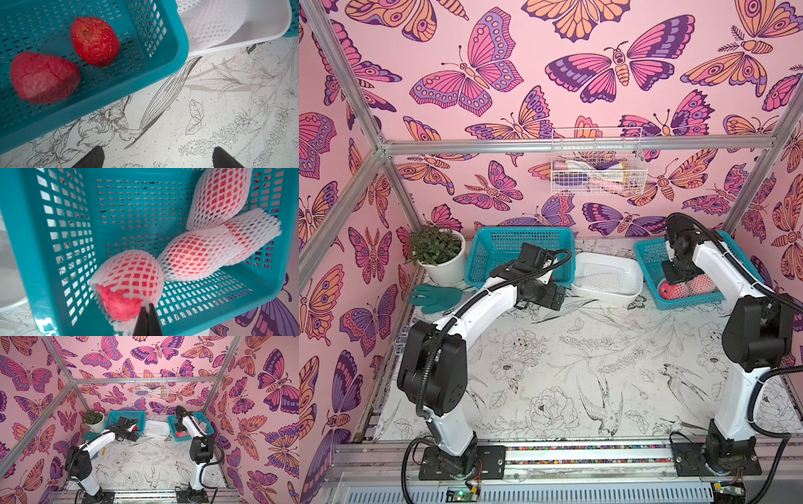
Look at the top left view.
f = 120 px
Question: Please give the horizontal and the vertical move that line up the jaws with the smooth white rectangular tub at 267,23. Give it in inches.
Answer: Go 8.5 inches right and 3.6 inches up.

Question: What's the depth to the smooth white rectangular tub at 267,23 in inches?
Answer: Depth: 9.0 inches.

